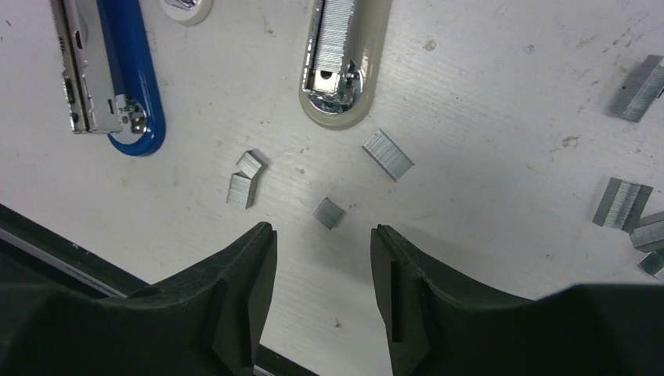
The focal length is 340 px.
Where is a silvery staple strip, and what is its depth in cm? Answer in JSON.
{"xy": [626, 197], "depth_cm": 15.1}
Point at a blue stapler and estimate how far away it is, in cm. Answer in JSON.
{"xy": [111, 90], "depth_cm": 17.8}
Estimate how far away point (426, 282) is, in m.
0.081
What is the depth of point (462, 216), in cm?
17.0
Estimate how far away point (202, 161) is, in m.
0.198
